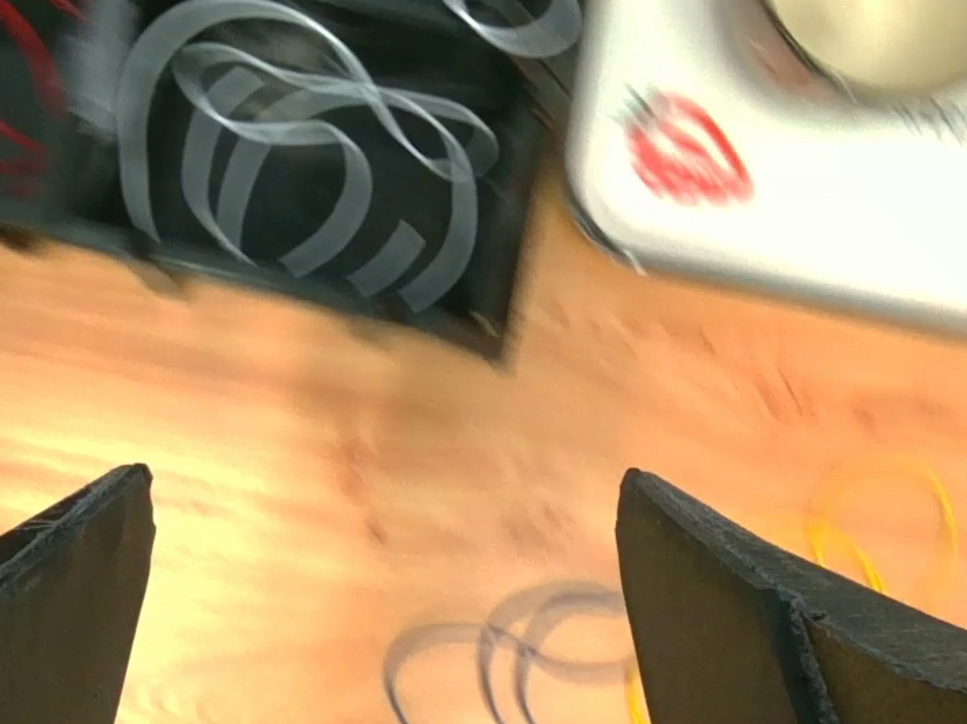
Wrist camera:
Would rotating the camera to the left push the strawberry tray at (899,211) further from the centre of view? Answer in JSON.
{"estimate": "yes"}

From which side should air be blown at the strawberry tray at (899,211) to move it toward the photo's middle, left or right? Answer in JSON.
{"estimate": "right"}

